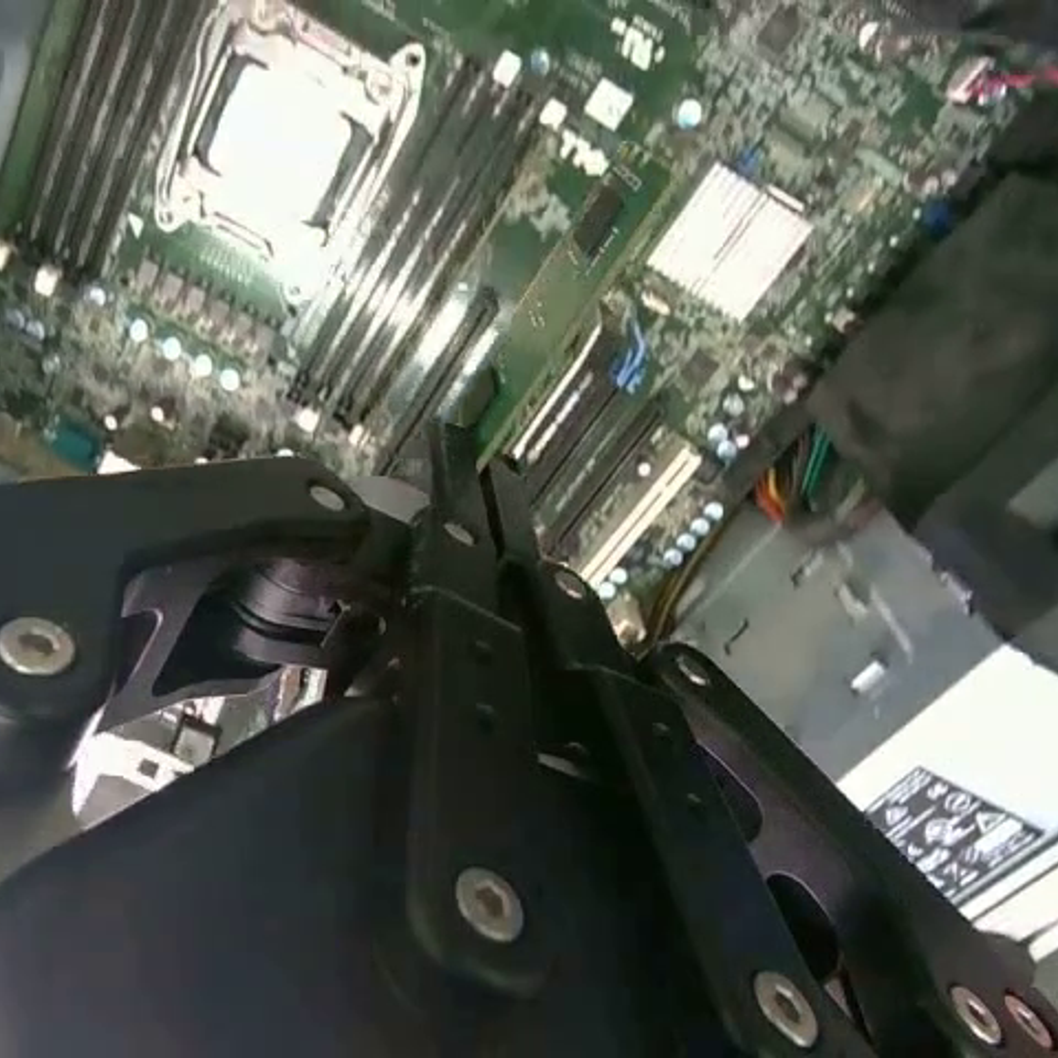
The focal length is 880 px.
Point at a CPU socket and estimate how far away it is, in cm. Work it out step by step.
Position in the image: (296, 120)
Edges: (178, 92), (382, 181)
Apparent span = √((382 − 178)² + (181 − 92)²) = 223 px
True span ≈ 7.9 cm
Distance = focal length × true span ÷ apparent span = 880 × 7.9 ÷ 223 = 31.2 cm
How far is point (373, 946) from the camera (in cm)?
6.6
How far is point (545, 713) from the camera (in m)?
0.112
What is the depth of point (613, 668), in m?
0.115
